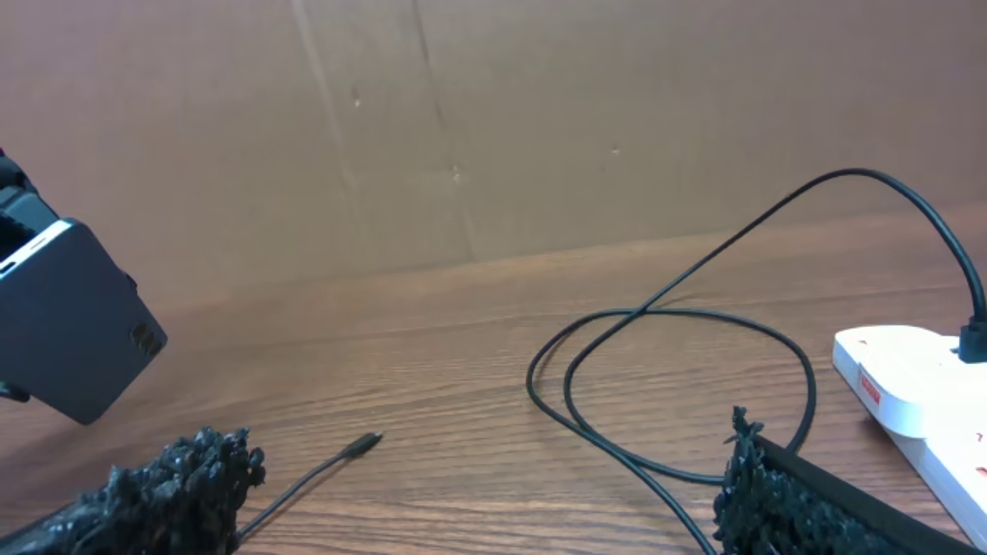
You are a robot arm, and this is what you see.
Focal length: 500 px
When the stubby black connector at (x=975, y=332) is dragged toward the photo's centre, which side of it leads, right or left?
left
If a flashlight at the stubby black connector at (x=975, y=332) were aimed straight at the phone at (x=84, y=338), which way across the photo would its beam point, right or left?
left
After a horizontal flip of this frame, like a selfie preview, where would the phone at (x=84, y=338) appear: right or left?
right
